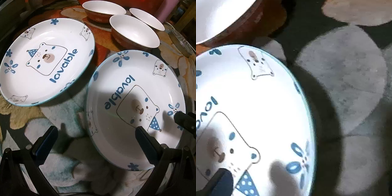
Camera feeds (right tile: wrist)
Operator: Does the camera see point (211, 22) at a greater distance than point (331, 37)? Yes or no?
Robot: yes
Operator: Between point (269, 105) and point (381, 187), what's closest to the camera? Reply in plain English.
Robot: Point (381, 187), by the look of it.
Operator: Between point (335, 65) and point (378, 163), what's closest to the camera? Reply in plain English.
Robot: Should be point (378, 163).
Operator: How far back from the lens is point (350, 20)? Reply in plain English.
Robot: 169 mm or so.
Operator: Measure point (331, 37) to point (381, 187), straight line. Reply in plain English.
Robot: Looks like 136 mm.
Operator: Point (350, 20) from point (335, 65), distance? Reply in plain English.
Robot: About 51 mm, straight-line.
